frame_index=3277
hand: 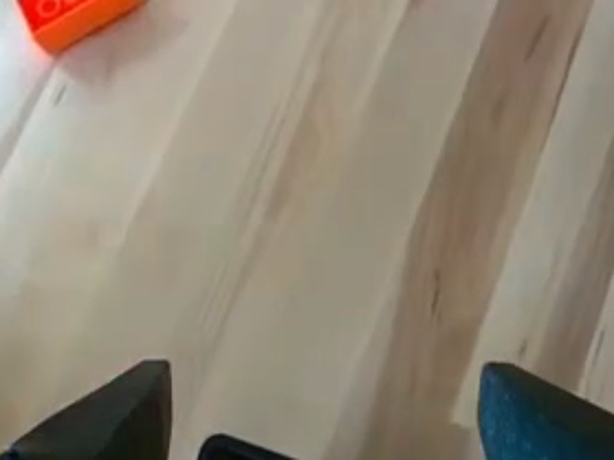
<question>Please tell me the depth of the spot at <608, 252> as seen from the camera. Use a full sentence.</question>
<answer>The spot at <608, 252> has a depth from the camera of 317 millimetres.</answer>
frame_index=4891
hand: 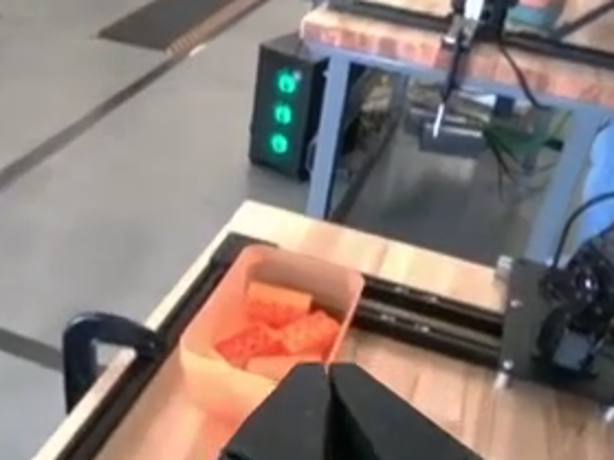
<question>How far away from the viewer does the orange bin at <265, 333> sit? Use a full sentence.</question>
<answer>Along the camera's viewing axis, the orange bin at <265, 333> is 693 millimetres out.</answer>
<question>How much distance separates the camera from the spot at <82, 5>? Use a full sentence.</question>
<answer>The spot at <82, 5> appears at a camera distance of 4292 millimetres.</answer>
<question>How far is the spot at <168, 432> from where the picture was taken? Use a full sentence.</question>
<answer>The spot at <168, 432> sits 598 millimetres from the camera.</answer>
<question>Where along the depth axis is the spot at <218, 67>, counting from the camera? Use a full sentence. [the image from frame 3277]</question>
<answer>The photo places the spot at <218, 67> at a depth of 388 millimetres.</answer>
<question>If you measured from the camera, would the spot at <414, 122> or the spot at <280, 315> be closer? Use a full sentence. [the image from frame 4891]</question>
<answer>Weighing the spot at <414, 122> against the spot at <280, 315> for camera distance, the nearer is the spot at <280, 315>.</answer>
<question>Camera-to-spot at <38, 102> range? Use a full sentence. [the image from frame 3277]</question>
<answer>Along the camera's viewing axis, the spot at <38, 102> is 402 millimetres out.</answer>
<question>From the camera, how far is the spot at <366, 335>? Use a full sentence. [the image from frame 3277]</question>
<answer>The scene depth at the spot at <366, 335> is 323 millimetres.</answer>
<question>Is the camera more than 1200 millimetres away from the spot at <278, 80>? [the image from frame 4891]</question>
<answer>Yes</answer>
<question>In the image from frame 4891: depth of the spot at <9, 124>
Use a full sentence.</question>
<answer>From where the picture was taken, the spot at <9, 124> is about 2940 millimetres away.</answer>
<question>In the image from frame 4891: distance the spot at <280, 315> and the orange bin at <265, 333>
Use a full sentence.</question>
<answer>As the crow flies, the spot at <280, 315> to the orange bin at <265, 333> is 35 millimetres.</answer>
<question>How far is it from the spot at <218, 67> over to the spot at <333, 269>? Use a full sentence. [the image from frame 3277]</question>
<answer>From the spot at <218, 67> to the spot at <333, 269> it is 132 millimetres.</answer>
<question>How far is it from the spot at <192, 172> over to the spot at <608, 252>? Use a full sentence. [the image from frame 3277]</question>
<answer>The spot at <608, 252> lies at a distance from the spot at <192, 172> of about 201 millimetres.</answer>
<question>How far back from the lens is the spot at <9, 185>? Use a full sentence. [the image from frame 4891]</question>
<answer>The spot at <9, 185> lies at roughly 2529 millimetres from the camera.</answer>
